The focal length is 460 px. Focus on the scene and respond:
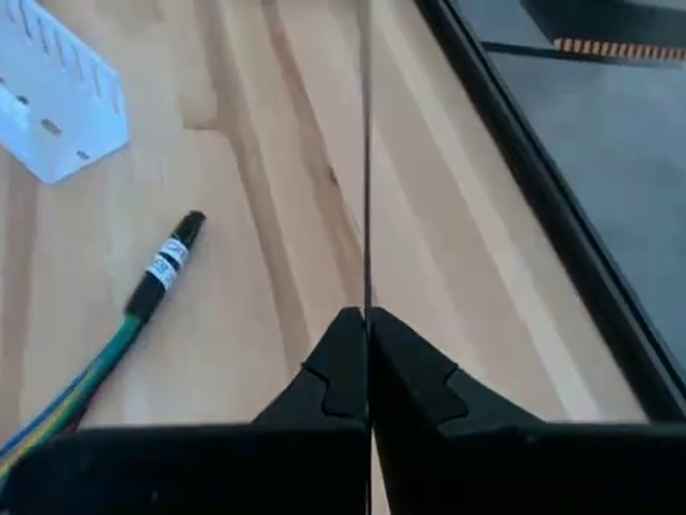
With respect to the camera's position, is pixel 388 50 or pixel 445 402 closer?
pixel 445 402

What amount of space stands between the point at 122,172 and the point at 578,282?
284mm

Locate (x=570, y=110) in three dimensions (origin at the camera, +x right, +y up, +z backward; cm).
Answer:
(91.4, 58.9, -188.6)

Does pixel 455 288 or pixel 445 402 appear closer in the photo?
pixel 445 402

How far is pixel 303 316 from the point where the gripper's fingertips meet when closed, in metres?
0.127

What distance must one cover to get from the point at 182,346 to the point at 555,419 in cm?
19.5

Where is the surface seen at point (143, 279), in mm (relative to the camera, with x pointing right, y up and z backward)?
(-91, -10, -207)

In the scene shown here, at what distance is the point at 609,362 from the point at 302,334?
0.615 ft

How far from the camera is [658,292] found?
149.7 centimetres

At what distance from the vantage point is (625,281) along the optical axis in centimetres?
29.2

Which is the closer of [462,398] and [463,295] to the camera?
[462,398]

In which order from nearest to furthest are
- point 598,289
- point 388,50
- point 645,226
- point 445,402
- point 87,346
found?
1. point 445,402
2. point 87,346
3. point 598,289
4. point 388,50
5. point 645,226

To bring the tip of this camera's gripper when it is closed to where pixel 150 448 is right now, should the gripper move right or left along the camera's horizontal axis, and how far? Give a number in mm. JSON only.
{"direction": "left", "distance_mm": 21}

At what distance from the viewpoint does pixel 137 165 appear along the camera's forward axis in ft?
0.813

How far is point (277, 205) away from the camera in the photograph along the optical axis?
263mm

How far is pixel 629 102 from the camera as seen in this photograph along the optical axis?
81.04 inches

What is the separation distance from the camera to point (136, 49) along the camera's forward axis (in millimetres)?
291

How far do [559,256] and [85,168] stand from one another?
0.293 m

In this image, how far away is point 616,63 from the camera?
2223mm

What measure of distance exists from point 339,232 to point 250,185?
0.189ft

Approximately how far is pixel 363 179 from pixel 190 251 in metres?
0.119

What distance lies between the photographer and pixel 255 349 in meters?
0.216

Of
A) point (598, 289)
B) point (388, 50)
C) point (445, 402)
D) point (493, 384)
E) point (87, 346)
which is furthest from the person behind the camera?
point (388, 50)

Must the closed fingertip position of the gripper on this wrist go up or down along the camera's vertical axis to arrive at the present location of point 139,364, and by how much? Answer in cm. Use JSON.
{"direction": "down", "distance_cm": 2.8}

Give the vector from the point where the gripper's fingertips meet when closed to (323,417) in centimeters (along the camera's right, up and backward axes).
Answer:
(-0.9, -0.2, 4.9)

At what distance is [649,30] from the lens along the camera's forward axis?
2510 mm

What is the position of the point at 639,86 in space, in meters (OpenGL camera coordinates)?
(1.362, 0.786, -2.166)
